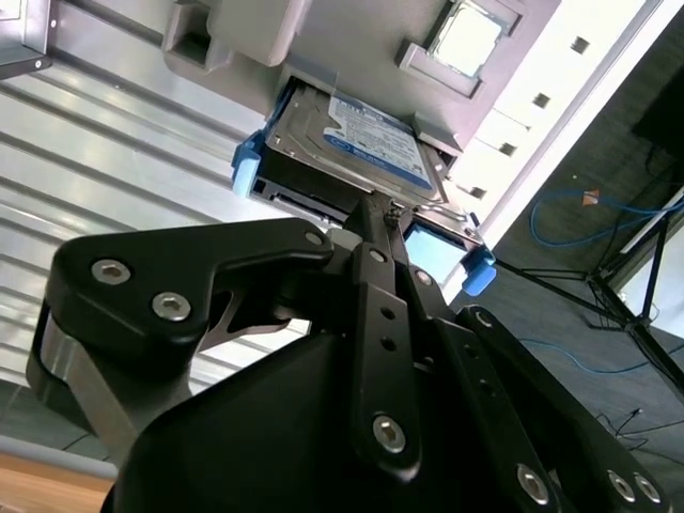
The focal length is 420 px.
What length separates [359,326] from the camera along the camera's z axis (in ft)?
0.28

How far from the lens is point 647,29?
273 mm

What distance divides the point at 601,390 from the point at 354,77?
5.961ft

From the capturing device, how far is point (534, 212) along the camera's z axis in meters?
1.24

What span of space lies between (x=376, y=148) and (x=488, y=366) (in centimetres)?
14.8

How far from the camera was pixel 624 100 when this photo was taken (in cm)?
106.0

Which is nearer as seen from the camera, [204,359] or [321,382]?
[321,382]

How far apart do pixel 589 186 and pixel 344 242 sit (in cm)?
128.8

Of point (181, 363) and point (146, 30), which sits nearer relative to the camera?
point (181, 363)

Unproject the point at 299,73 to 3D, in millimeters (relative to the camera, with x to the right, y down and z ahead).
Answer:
(-24, -108, 251)

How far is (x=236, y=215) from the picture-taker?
1.154ft

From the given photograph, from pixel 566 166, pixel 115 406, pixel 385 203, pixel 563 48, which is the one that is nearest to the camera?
pixel 115 406

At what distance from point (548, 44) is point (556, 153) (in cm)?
7.9

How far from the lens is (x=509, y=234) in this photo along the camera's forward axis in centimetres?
128.5

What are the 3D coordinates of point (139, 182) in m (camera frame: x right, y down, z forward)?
(-0.161, -0.058, 0.338)

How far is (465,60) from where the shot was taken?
267 millimetres

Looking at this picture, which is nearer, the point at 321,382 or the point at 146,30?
the point at 321,382

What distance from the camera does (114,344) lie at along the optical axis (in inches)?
2.71

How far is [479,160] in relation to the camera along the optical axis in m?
0.32

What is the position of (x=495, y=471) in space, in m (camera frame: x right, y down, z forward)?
(0.024, 0.034, 0.065)

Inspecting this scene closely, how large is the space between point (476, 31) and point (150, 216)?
282mm

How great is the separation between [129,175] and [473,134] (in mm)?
267

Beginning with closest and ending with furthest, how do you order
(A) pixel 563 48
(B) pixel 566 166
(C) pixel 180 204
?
1. (A) pixel 563 48
2. (C) pixel 180 204
3. (B) pixel 566 166
